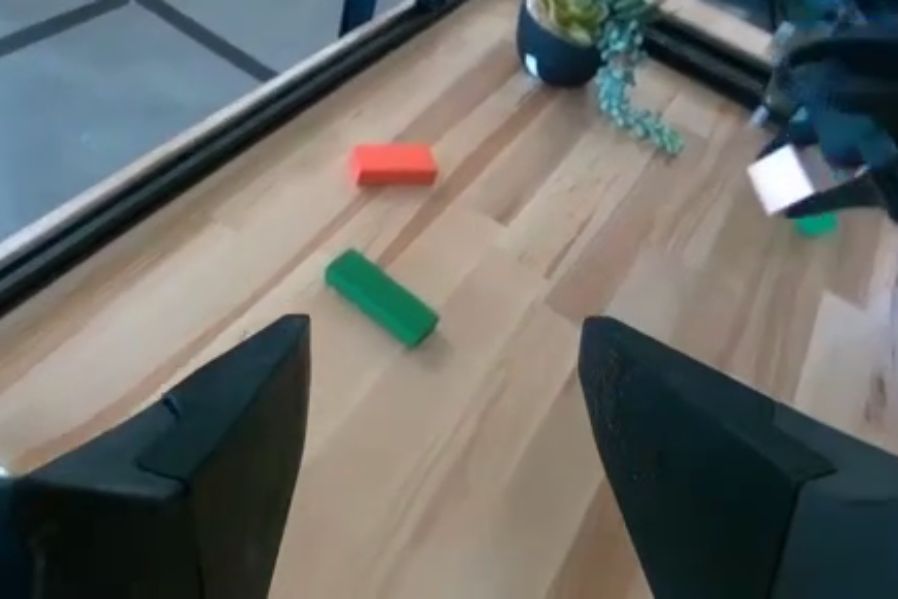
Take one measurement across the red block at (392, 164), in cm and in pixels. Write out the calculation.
Actual span ≈ 6.3 cm
Opposite edges: (351, 164), (434, 164)
Span in pixels = 434 - 351 = 83 px
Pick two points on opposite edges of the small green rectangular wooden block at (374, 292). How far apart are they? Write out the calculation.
Actual span ≈ 7.6 cm
Opposite edges: (335, 261), (428, 336)
Span in pixels = √((428 - 335)² + (336 - 261)²) = 119 px
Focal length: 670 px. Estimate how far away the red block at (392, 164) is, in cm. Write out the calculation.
Distance = focal length · actual span / span in pixels = 670 · 6.3 / 83 = 50.9 cm
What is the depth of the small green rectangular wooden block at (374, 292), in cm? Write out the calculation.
Distance = focal length · actual span / span in pixels = 670 · 7.6 / 119 = 42.8 cm
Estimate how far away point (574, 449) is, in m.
0.388
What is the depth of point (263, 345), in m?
0.091
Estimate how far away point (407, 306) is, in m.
0.417
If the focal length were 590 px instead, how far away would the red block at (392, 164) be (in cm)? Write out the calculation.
Distance = focal length · actual span / span in pixels = 590 · 6.3 / 83 = 44.8 cm
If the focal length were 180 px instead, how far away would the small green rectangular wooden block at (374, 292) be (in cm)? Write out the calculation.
Distance = focal length · actual span / span in pixels = 180 · 7.6 / 119 = 11.5 cm
